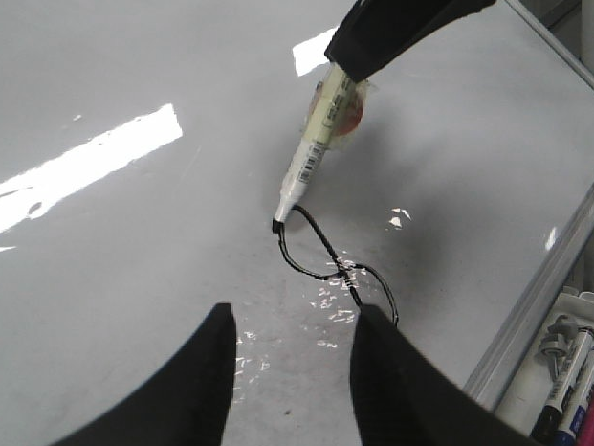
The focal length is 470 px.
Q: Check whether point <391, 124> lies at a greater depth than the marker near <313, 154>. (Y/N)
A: Y
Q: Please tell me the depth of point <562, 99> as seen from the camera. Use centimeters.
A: 49.1 centimeters
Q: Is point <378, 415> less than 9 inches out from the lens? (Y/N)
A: Y
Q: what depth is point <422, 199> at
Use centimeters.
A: 33.6 centimeters
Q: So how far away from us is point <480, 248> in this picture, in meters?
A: 0.341 meters
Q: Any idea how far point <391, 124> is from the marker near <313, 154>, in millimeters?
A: 117 millimeters
